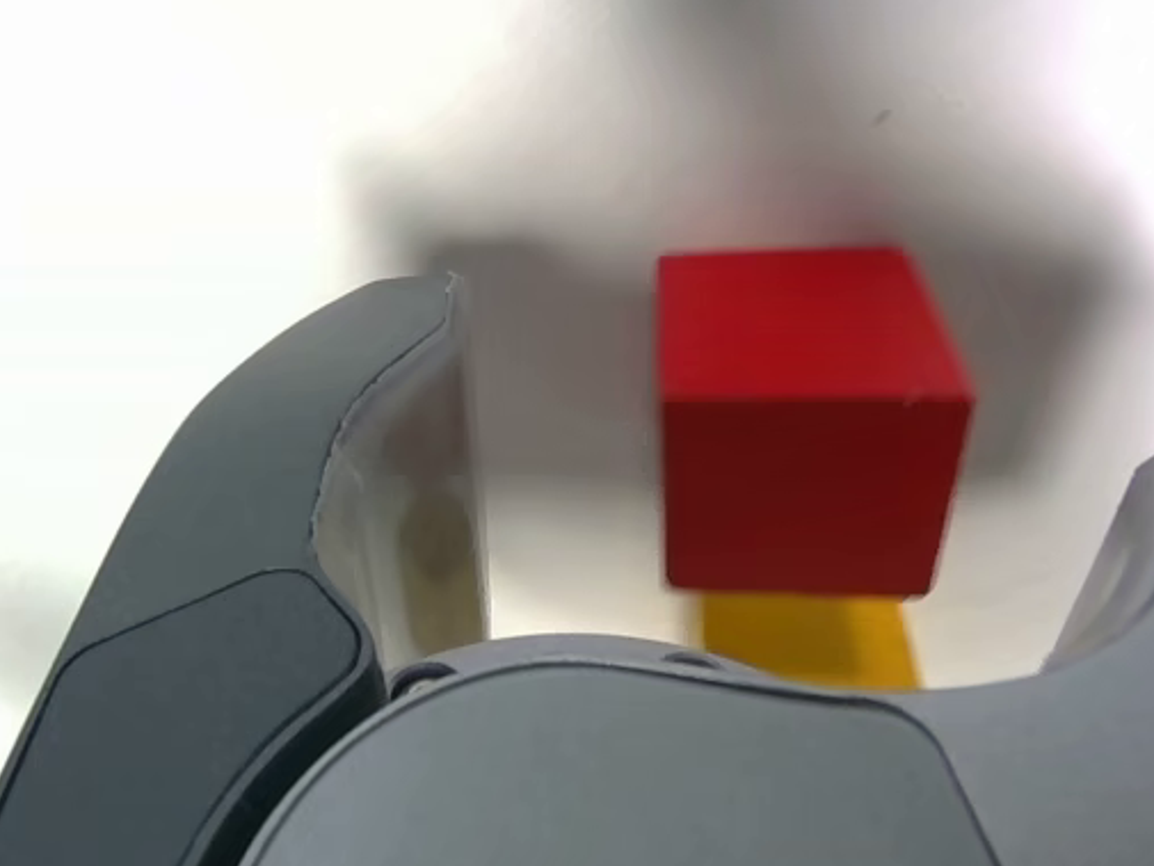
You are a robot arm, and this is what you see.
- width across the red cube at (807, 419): 3.9 cm
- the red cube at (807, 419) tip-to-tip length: 5.4 cm
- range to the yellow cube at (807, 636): 17.4 cm
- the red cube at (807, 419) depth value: 11.6 cm
